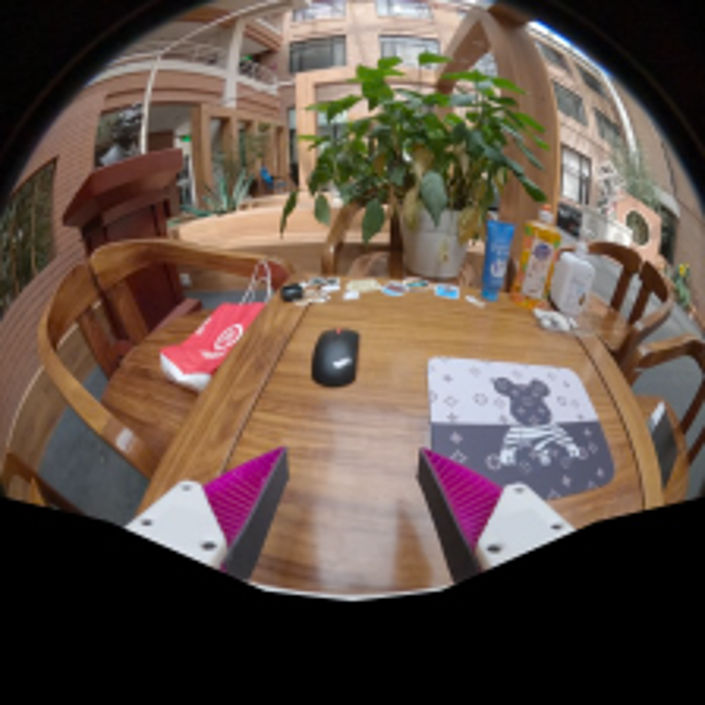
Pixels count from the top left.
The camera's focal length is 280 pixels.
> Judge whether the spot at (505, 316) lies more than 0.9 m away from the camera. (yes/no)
No
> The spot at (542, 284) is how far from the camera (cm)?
44.0 cm
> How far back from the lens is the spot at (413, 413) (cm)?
29.1 cm
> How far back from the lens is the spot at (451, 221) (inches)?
30.8 in
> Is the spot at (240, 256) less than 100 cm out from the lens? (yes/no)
Yes
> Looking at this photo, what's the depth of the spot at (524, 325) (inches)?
16.8 in
